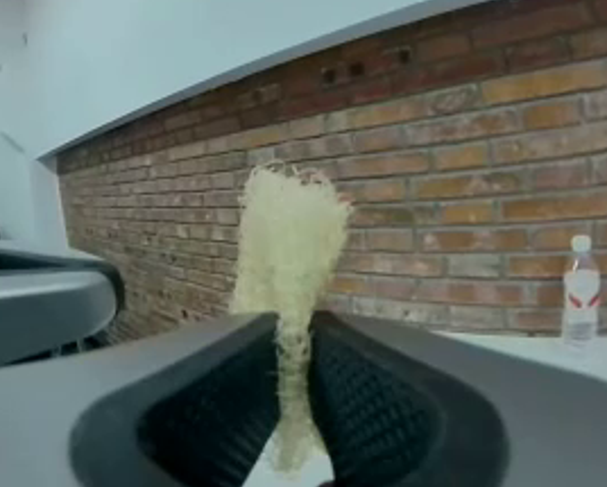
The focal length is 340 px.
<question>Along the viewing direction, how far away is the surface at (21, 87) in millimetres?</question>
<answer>About 1870 millimeters.</answer>
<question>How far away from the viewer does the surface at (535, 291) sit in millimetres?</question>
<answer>About 650 millimeters.</answer>
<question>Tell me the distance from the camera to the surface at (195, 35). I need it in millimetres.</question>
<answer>About 793 millimeters.</answer>
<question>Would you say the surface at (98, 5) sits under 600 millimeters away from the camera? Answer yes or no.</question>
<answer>No.</answer>
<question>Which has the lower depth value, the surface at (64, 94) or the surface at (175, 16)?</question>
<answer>The surface at (175, 16).</answer>
